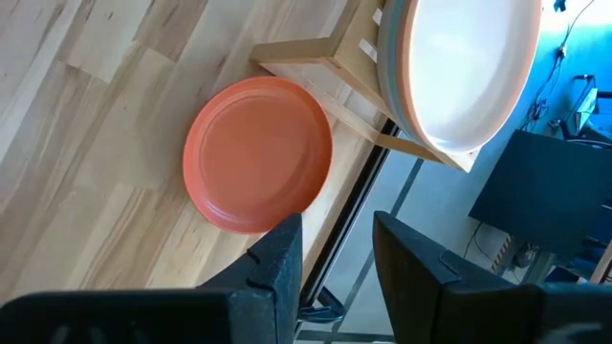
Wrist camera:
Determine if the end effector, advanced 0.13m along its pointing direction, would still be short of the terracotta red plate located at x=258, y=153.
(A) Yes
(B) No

A

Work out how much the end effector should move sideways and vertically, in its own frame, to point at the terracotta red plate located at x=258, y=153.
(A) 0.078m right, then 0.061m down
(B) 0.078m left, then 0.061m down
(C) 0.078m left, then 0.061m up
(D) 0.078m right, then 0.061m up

B

